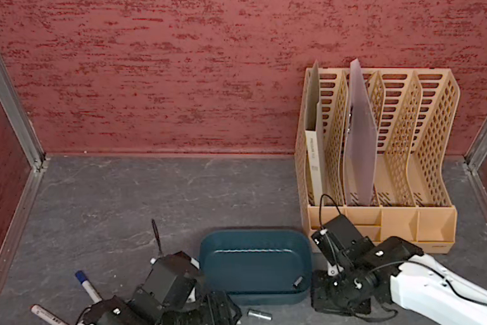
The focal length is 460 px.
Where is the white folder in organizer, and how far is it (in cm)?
(314, 146), 88.3 cm
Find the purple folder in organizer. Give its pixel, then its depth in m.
(358, 183), 1.171 m
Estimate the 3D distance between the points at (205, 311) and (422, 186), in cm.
72.6
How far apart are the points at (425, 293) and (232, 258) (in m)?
0.544
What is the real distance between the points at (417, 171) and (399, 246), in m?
0.649
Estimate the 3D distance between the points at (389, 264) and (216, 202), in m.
0.621
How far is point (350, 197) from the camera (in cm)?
114.9
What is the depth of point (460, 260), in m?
1.037
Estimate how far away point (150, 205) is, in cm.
113.2
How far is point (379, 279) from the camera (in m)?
0.596
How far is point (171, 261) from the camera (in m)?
0.644
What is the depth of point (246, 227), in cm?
109.2
